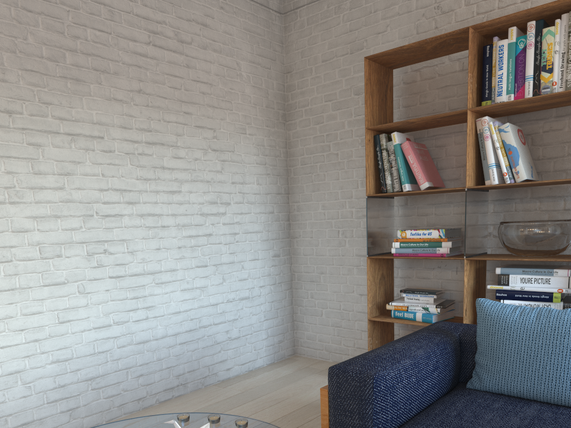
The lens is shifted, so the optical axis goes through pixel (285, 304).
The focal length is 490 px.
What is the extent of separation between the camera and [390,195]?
3.28m

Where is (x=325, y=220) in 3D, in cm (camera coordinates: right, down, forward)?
(32, -68, 394)

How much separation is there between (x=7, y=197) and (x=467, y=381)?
2467mm

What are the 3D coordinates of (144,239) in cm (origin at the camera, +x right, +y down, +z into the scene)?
(-90, -41, 311)

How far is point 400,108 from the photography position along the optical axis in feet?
11.1

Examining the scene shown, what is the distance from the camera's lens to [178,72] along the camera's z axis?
126 inches

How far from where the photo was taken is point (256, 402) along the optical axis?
10.7ft

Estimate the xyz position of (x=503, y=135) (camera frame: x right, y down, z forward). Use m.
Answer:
(1.19, -0.92, 2.66)

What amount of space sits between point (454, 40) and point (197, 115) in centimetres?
168

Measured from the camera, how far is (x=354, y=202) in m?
3.73

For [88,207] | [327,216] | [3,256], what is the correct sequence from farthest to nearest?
[327,216] → [88,207] → [3,256]

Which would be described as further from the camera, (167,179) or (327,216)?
(327,216)

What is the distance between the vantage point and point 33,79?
2535mm

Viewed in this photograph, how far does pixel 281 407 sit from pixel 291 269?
4.80 ft

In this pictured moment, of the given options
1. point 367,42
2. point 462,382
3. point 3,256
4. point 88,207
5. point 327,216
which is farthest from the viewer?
point 327,216

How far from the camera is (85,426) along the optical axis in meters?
2.90

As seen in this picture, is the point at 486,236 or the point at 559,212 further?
the point at 486,236

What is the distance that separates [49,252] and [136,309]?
2.11ft

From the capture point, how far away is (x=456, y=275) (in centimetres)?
330

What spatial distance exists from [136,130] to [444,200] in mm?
2046

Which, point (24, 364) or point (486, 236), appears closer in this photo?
point (24, 364)

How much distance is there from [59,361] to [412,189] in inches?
93.8

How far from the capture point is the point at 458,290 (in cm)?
330
